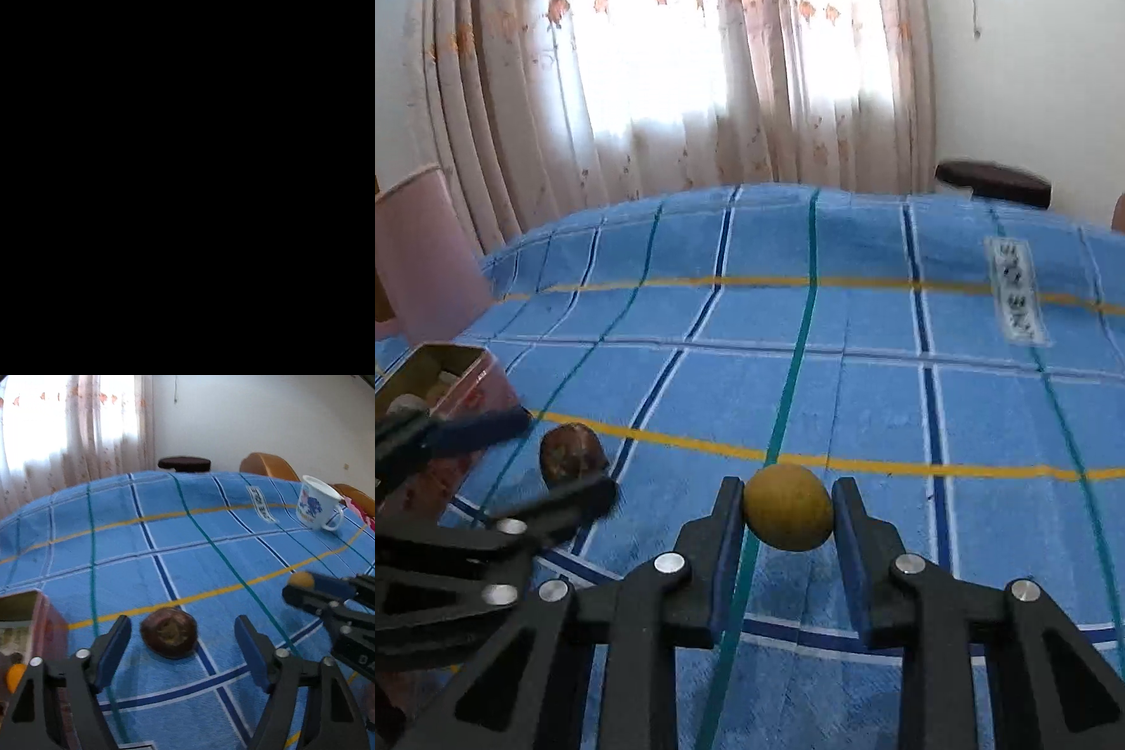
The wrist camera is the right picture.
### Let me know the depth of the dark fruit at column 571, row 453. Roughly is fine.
Approx. 16 centimeters

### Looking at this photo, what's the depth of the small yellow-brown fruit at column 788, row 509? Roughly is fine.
Approx. 10 centimeters

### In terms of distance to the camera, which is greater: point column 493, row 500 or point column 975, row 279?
Point column 975, row 279

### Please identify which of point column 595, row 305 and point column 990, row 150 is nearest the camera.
Point column 595, row 305

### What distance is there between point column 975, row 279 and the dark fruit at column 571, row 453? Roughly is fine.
Approx. 28 centimeters

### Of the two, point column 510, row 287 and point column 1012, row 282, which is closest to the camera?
Point column 1012, row 282

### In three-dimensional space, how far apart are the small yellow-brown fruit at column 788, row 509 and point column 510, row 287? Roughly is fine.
Approx. 48 centimeters

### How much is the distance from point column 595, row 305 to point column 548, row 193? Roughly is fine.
Approx. 81 centimeters

